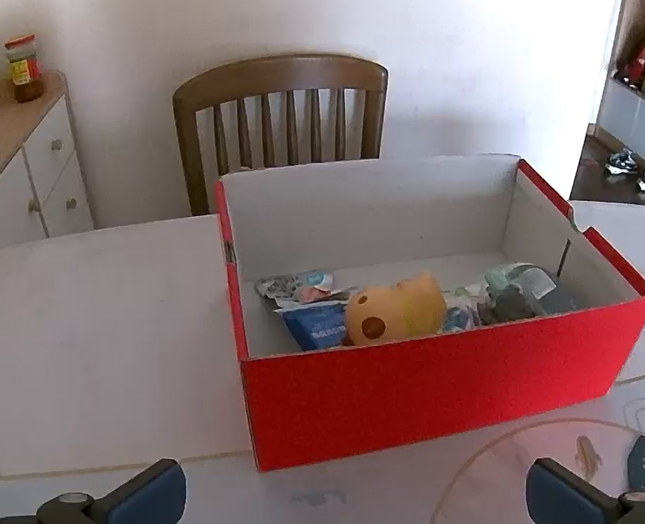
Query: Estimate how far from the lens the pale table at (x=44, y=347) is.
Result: 0.420 meters.
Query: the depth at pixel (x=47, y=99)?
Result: 0.939 meters.
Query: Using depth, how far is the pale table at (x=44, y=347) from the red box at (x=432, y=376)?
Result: 0.334 meters.
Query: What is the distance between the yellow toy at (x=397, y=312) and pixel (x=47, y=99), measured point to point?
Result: 0.938 meters.
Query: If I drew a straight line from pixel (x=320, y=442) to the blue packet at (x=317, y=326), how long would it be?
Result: 0.078 meters.
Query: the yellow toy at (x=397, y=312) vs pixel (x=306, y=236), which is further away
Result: Pixel (x=306, y=236).
